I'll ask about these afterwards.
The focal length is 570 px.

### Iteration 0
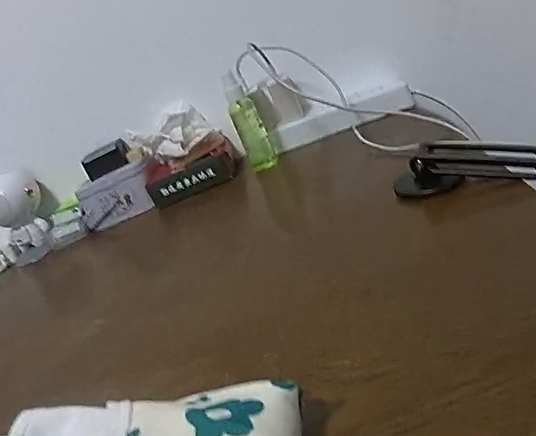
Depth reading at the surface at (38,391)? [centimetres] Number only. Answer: 38.5
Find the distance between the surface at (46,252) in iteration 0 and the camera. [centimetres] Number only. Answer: 75.9
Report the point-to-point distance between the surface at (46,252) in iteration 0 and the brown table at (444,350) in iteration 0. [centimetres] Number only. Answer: 63.6

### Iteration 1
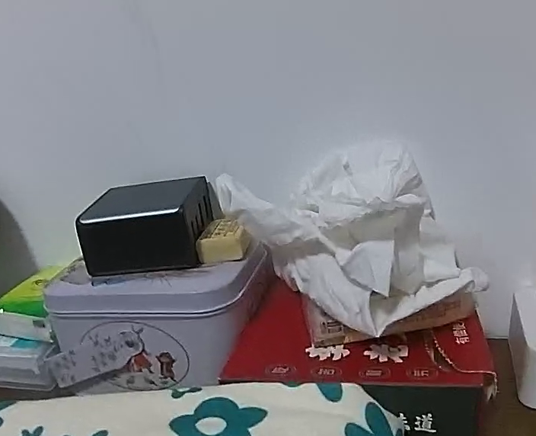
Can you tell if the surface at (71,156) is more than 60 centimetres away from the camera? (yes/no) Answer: no
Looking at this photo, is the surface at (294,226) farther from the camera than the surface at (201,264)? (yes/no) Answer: no
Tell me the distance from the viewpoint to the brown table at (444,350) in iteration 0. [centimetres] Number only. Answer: 26.1
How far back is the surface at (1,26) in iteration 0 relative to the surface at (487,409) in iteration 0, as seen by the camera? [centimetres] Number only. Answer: 49.8
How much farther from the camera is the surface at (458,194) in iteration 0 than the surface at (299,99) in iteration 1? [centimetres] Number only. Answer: 13.8
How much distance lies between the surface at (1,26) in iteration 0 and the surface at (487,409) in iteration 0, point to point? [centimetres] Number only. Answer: 76.5
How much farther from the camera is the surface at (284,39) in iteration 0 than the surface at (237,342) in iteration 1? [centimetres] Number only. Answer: 47.1
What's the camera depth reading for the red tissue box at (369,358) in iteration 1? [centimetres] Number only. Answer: 22.3
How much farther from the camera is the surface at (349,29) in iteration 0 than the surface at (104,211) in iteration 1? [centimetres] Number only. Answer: 44.4
